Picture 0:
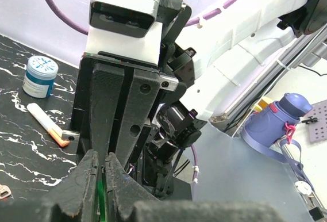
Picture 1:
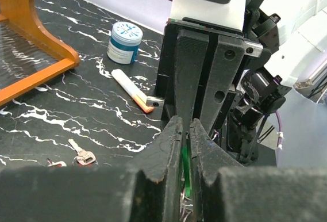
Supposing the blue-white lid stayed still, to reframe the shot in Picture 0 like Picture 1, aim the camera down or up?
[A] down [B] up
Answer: [A] down
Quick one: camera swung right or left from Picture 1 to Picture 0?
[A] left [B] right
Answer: [B] right
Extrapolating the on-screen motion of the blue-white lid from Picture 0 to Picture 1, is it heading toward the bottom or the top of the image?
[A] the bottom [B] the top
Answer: [B] the top
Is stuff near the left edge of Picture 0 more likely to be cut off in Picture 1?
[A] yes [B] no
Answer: [B] no
